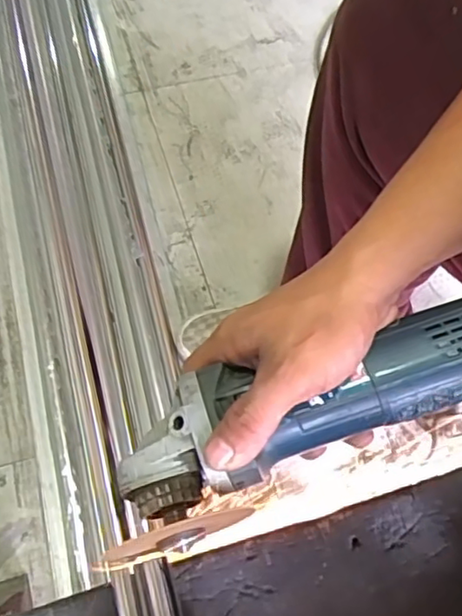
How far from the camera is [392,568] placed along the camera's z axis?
1.354 feet

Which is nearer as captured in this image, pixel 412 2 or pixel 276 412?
pixel 276 412

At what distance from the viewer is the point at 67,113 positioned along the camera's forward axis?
1.002 meters

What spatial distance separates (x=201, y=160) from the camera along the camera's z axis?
102.9 cm

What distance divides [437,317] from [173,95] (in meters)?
0.835

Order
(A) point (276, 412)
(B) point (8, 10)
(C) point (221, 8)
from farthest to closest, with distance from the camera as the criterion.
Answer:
(C) point (221, 8), (B) point (8, 10), (A) point (276, 412)

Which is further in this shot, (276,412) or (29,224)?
(29,224)

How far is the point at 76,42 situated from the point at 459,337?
97.7cm

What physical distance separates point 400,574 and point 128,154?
78.4 cm

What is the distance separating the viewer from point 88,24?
3.650ft

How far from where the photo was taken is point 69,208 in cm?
91.4

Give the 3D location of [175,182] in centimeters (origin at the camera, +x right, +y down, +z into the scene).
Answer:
(-9.3, -21.2, 99.9)

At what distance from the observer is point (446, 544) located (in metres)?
0.421

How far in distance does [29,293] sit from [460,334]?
2.165 feet

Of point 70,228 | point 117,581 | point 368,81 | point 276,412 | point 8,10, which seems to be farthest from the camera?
point 8,10

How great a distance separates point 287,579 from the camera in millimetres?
402

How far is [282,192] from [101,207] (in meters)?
0.303

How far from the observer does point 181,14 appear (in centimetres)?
115.7

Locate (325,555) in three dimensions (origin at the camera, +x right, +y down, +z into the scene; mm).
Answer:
(60, 158, 411)

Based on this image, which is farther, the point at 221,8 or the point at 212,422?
the point at 221,8

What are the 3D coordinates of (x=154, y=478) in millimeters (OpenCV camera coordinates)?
(-45, 99, 362)

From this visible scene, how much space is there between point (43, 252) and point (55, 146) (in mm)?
200

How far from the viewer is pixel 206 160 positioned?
103.0 centimetres
